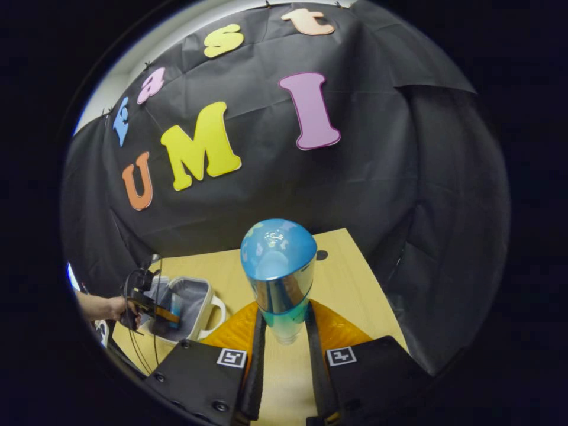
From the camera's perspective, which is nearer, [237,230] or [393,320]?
[393,320]

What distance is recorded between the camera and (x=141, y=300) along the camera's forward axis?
342 mm

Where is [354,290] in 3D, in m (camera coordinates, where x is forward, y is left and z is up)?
(0.502, -0.221, -0.276)

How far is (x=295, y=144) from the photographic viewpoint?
67.5cm

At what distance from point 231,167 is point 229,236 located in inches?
14.71

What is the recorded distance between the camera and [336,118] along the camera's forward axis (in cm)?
63.2

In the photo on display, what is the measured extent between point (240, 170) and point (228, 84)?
0.45m

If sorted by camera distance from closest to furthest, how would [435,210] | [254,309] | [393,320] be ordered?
[254,309] → [393,320] → [435,210]

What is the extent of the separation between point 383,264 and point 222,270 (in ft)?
3.04

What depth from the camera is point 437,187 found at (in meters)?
0.66

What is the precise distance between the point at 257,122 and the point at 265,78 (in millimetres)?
238

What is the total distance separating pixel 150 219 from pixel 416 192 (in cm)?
150.8

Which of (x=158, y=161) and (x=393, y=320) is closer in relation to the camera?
(x=393, y=320)

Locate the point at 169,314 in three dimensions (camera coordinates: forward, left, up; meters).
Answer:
(0.411, 0.362, -0.358)

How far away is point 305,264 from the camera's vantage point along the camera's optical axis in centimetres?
7.6

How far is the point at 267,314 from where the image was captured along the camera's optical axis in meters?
0.10

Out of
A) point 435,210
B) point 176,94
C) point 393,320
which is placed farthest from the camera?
point 435,210

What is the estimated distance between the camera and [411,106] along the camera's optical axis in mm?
600

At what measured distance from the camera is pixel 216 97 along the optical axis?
23.31 inches

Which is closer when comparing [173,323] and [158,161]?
[173,323]

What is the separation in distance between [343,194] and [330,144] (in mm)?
254

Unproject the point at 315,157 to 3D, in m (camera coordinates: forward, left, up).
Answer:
(0.704, -0.126, 0.252)

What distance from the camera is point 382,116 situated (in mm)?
632
